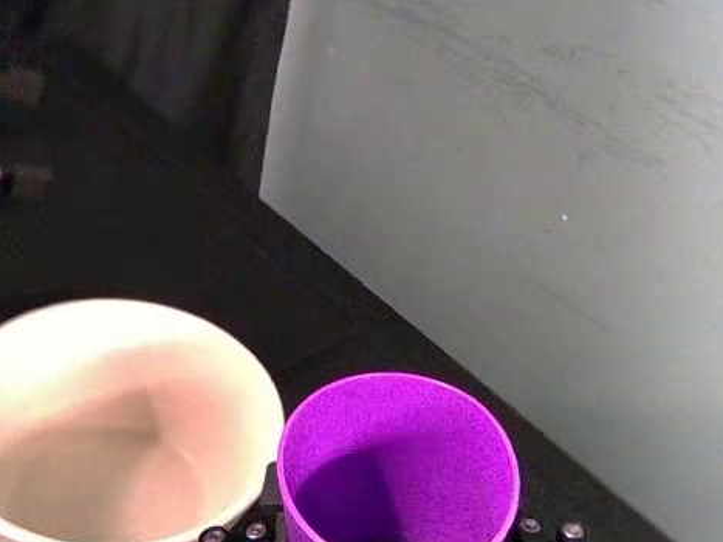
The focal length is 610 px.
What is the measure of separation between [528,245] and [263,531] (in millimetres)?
646

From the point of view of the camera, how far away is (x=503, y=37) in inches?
27.48

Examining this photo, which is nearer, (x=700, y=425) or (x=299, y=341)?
(x=299, y=341)

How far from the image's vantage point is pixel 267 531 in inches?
5.44

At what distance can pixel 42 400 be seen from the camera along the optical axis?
0.283 m

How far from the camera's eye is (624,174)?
0.649 m

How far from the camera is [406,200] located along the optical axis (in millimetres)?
838

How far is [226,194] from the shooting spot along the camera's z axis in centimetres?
56.8

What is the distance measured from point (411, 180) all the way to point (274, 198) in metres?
0.283

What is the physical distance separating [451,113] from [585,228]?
0.713ft

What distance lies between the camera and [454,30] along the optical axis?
73.5 cm

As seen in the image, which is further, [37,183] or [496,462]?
[37,183]

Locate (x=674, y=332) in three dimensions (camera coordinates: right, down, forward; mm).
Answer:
(331, 65, 653)

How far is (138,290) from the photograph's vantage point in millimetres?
432

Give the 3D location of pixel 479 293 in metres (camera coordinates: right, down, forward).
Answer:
(0.152, 0.029, 0.797)

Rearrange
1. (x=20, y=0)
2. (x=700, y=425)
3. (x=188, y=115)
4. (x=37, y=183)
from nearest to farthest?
(x=37, y=183) < (x=700, y=425) < (x=20, y=0) < (x=188, y=115)

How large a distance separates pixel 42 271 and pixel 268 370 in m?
0.174

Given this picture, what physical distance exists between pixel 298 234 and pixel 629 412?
442 mm

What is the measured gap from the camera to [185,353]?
0.304 metres

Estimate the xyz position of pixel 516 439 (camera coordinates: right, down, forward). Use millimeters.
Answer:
(106, 115, 423)

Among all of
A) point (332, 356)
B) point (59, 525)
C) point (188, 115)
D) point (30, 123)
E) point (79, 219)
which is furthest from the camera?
point (188, 115)

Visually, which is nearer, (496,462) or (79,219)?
(496,462)

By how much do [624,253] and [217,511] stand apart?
0.536 metres
